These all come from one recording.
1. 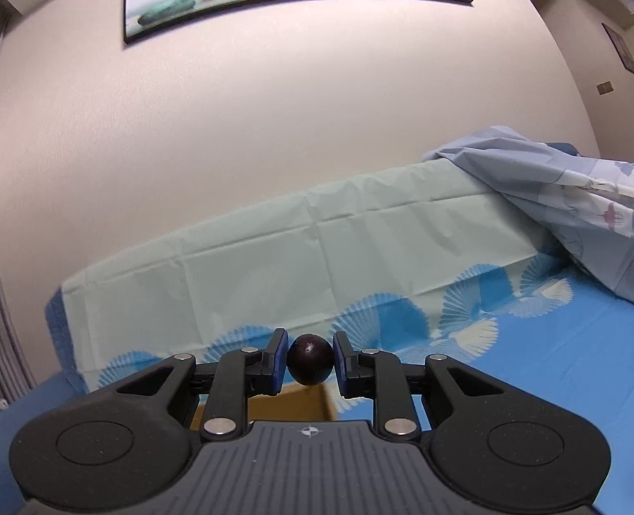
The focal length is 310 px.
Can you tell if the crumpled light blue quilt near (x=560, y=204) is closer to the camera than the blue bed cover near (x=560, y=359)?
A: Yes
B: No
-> B
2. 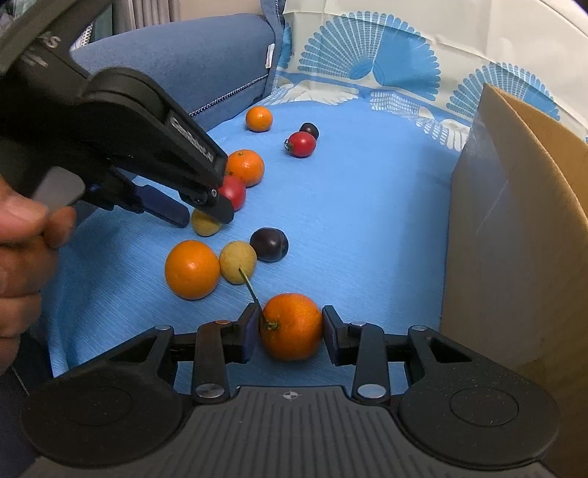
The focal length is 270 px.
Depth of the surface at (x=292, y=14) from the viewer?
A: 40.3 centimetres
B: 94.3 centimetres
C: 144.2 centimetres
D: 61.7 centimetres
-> A
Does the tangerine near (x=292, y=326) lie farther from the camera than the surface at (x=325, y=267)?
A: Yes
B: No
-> B
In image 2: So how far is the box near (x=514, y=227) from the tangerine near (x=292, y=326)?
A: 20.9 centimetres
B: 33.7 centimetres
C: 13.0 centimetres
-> C
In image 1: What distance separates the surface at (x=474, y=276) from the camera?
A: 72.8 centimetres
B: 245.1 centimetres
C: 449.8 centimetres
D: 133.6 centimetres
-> A
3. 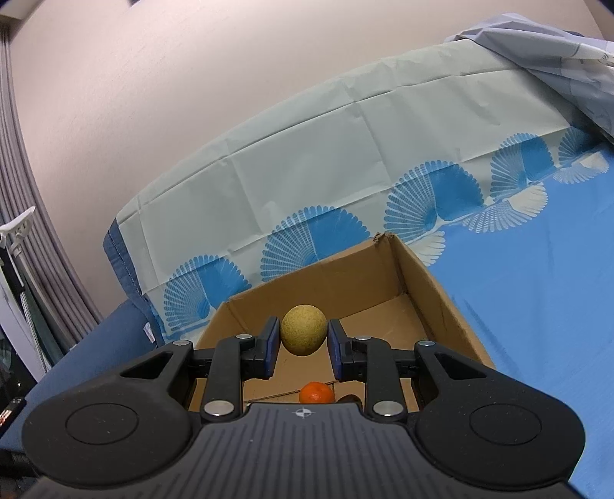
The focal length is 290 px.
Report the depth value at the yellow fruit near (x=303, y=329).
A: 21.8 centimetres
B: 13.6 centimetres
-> B
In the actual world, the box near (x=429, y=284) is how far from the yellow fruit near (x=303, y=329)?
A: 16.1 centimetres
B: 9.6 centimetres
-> A
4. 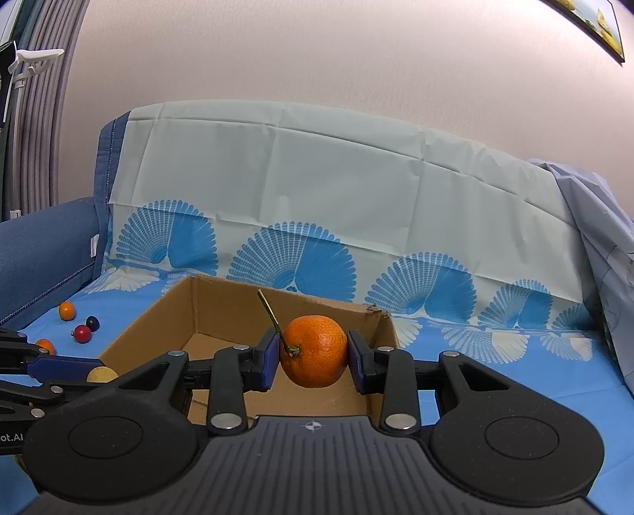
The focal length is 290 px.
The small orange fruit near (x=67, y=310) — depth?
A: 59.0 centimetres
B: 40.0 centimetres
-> B
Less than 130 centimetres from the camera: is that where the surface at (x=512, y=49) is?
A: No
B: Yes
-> B
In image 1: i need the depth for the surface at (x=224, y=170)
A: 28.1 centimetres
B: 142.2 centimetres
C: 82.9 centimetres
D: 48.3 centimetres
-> C
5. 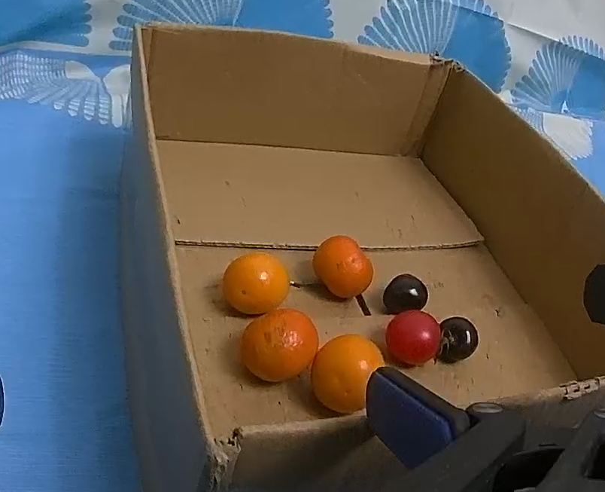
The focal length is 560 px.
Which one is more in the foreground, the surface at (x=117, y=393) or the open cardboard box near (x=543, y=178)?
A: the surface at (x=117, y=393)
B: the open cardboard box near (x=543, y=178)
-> A
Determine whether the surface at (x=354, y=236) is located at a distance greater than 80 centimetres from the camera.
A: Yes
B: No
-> B
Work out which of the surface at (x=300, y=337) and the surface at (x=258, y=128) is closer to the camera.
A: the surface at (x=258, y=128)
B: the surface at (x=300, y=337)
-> B
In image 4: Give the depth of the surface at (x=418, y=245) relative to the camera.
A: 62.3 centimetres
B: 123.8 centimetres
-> A
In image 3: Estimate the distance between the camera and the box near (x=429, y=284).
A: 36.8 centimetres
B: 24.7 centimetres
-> B
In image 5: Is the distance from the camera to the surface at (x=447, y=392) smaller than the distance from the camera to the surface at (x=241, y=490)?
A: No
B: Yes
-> A
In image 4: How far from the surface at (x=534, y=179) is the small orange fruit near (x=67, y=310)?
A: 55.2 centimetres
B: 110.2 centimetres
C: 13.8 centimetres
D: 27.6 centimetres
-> B
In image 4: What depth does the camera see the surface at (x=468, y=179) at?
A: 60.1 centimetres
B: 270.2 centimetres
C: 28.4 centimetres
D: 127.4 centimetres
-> A
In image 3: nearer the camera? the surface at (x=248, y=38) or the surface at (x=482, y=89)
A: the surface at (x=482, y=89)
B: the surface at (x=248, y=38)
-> A
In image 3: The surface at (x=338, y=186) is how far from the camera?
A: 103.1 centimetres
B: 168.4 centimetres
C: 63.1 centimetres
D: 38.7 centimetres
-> C
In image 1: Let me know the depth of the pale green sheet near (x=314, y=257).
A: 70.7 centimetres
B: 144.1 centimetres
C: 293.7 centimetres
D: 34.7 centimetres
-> A
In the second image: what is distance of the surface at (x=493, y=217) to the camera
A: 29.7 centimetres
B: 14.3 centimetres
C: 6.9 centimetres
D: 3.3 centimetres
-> B
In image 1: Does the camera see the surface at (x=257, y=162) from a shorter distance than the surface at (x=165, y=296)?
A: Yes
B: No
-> B
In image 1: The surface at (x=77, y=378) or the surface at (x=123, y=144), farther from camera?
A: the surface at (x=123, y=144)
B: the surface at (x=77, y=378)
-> A
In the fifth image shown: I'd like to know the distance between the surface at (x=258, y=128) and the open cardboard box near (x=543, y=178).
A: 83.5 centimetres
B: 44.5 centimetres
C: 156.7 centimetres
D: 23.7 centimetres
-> D
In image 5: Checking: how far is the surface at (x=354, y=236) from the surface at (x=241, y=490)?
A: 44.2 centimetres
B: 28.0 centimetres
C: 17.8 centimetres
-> B
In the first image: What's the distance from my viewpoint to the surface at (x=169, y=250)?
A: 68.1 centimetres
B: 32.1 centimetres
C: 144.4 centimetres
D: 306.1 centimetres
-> A
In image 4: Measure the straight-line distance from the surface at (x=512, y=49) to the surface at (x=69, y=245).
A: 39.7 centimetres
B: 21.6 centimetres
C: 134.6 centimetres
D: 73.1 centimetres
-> C
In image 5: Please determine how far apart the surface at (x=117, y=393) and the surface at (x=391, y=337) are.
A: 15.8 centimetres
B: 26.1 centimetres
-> A
